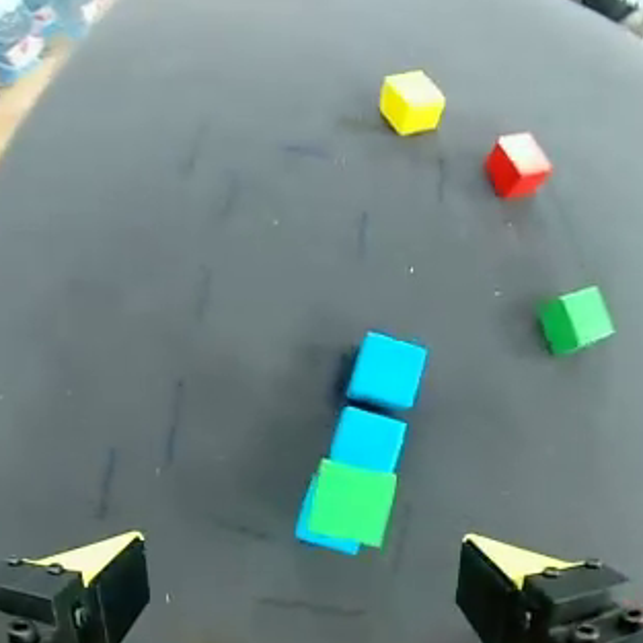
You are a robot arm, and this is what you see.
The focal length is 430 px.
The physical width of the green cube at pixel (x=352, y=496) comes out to 3.1 cm.
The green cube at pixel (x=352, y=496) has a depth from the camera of 16.4 cm.
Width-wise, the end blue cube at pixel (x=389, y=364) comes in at 3.0 cm.
